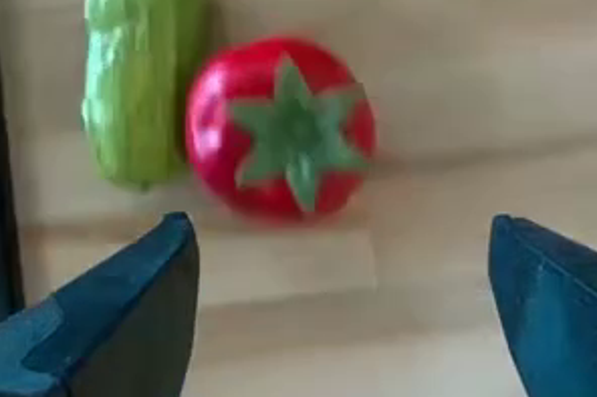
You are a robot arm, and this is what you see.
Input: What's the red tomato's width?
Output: 6.6 cm
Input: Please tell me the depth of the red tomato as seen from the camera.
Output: 21.6 cm
